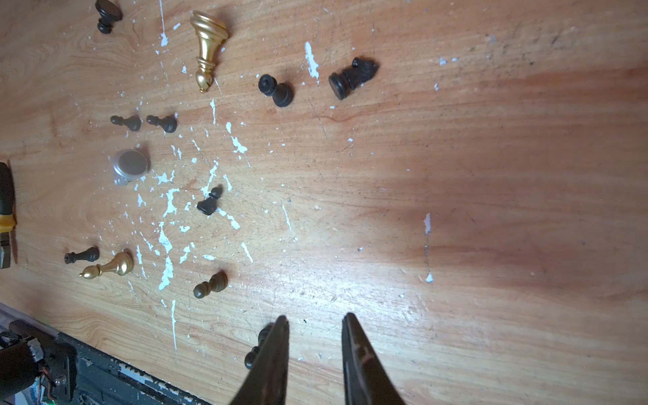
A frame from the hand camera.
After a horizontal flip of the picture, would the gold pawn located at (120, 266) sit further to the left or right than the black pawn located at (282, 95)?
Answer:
Right
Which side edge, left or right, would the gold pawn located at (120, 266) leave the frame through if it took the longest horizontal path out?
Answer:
Right
